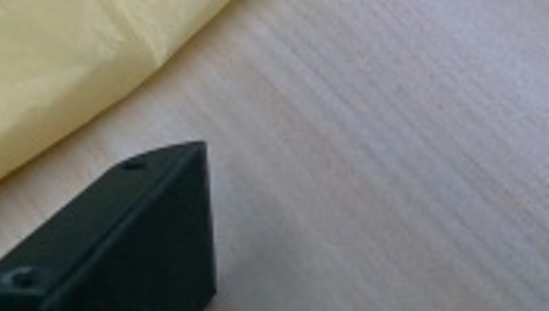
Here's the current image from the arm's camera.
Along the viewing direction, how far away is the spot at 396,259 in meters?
0.106 m
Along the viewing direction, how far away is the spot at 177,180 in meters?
0.083 m
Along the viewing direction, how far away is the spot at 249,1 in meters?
0.132 m
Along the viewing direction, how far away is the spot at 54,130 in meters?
0.122 m
